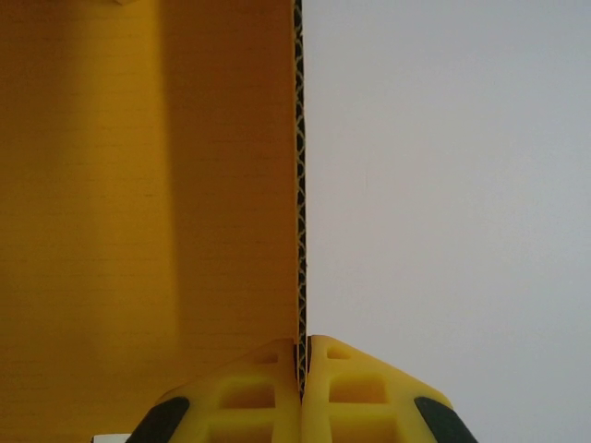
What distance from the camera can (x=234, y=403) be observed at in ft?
0.228

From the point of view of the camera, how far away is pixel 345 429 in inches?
2.32

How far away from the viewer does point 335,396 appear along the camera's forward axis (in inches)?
2.78

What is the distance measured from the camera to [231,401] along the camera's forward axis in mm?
69

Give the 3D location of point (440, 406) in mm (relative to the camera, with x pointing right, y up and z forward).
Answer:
(24, -31, 60)

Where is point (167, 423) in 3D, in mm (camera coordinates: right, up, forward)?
(-21, -32, 56)

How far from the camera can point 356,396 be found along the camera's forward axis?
0.236 ft

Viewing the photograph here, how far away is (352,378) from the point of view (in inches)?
2.81

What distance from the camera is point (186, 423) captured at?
0.056m

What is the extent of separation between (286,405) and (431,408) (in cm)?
2.4

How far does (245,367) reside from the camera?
7.5 cm

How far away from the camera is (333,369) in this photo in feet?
0.240

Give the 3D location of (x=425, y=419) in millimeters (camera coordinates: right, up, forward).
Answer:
(20, -31, 56)
